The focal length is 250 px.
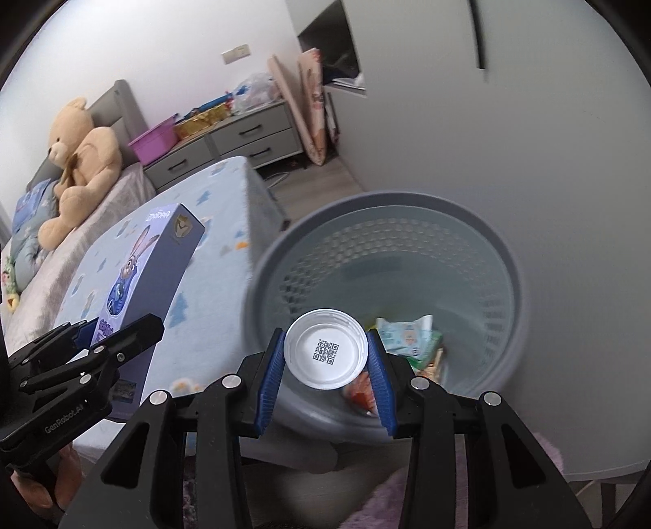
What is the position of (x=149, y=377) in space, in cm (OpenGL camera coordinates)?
(-20.7, -12.2, -21.9)

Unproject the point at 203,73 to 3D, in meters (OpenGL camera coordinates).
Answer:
(-0.785, 1.275, -1.071)

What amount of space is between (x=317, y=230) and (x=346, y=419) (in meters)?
0.216

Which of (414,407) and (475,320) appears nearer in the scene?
(414,407)

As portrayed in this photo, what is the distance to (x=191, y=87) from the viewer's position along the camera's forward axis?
110.8 centimetres

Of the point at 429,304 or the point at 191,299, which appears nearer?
the point at 191,299

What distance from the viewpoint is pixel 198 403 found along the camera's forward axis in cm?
6.8

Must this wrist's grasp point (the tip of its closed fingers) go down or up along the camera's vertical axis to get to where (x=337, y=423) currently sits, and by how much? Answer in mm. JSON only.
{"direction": "down", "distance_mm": 59}

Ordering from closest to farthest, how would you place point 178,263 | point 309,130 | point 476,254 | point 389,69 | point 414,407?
point 414,407 → point 178,263 → point 476,254 → point 389,69 → point 309,130

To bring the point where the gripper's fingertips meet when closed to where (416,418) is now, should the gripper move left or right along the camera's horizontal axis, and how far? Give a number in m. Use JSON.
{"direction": "right", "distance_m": 0.027}

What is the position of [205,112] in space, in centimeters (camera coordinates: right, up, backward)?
(-73.1, 96.9, -115.2)

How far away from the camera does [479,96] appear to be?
233 millimetres

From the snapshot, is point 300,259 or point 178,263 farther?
point 300,259

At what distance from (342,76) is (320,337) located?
134.6 cm

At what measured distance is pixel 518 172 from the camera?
0.772ft

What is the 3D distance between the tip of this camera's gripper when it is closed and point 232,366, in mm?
132

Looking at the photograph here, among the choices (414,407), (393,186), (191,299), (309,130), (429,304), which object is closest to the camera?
(414,407)

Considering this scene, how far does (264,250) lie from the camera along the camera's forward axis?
382 millimetres

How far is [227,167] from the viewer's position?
0.566 m

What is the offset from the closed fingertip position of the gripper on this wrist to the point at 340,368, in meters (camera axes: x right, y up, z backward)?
(0.006, -0.011, 0.012)

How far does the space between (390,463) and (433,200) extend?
0.588 m

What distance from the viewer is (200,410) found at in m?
0.059

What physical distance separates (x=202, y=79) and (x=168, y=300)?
5.665ft

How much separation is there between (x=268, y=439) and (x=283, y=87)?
1.436 m

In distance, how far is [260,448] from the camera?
0.203m

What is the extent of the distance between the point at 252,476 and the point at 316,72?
67.05 inches

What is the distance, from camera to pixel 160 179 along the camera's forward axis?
117.1 cm
